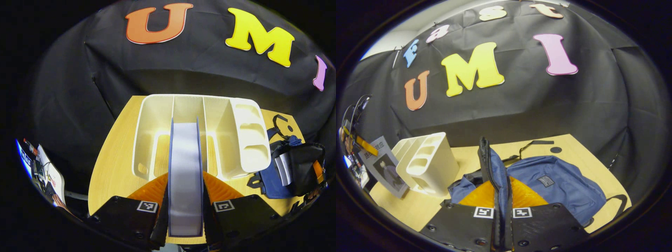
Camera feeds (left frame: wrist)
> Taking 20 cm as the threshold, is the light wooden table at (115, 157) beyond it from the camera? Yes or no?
Yes.
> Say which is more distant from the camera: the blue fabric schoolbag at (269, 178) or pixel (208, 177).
blue fabric schoolbag at (269, 178)
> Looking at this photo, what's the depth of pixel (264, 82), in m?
0.333
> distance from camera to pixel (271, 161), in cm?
25.4
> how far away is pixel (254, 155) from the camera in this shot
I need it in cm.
21.5
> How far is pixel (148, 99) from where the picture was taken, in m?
0.298
